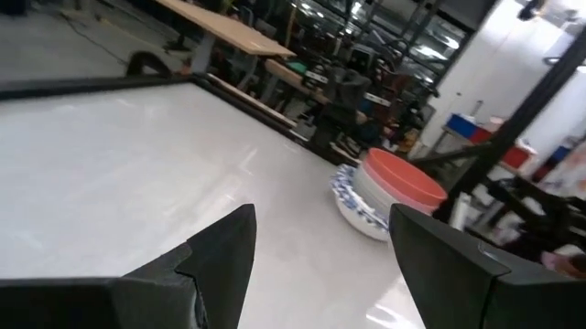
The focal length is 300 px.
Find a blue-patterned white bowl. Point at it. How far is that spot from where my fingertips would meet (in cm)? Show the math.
Where the fingertips would meet: pixel (323, 218), depth ≈ 11.0 cm
Blue-patterned white bowl: pixel (363, 217), depth ≈ 47.4 cm
Forward = object depth - fingertip depth = 47.4 - 11.0 = 36.4 cm
Right of the fingertips ≈ 9.7 cm
Down from the fingertips ≈ 6.2 cm
Straight-line distance = √(forward² + right² + down²) = √(36.4² + 9.7² + 6.2²) = 38.2 cm
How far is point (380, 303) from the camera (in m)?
0.368
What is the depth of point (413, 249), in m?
0.088
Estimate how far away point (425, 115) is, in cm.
195.9
